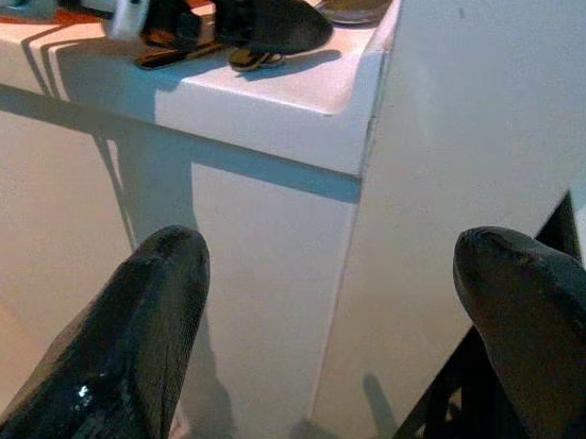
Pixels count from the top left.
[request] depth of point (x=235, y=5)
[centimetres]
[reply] It's about 21.1 centimetres away.
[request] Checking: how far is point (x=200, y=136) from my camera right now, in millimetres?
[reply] Roughly 265 millimetres from the viewpoint.
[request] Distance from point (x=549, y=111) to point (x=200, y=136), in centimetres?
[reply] My estimate is 18.7 centimetres.
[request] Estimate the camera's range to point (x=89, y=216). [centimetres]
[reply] It's roughly 38.8 centimetres from the lens.
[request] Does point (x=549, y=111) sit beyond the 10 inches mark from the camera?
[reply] Nope
